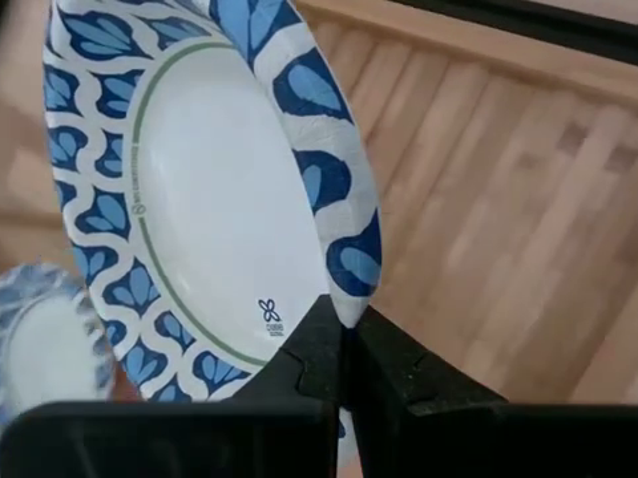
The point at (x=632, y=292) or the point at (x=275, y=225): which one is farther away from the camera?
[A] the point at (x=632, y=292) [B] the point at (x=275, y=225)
A
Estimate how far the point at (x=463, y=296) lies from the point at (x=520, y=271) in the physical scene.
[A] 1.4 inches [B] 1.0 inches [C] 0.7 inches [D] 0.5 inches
A
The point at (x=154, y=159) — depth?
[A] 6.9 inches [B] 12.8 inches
A
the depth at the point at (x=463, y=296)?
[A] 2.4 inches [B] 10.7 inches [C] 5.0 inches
B
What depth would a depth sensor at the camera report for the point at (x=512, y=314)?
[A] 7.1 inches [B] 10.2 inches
B
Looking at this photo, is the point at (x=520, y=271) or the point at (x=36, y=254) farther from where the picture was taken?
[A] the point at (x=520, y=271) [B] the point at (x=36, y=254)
B
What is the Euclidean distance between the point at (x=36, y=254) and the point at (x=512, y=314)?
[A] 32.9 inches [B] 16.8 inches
B
